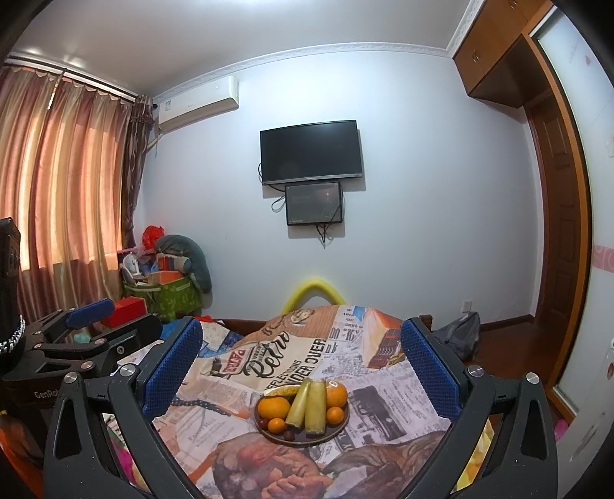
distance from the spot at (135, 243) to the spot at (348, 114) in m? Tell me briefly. Straight line: 2.21 m.
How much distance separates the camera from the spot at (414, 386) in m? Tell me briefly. Somewhere near 0.45 m.
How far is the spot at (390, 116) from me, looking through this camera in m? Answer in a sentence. It's roughly 1.48 m from the lens.
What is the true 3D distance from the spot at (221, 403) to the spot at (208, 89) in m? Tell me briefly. Best guess: 2.19 m.
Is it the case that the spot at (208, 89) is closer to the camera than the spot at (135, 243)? yes
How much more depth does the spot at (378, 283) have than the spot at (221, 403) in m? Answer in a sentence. The spot at (378, 283) is 1.24 m farther back.
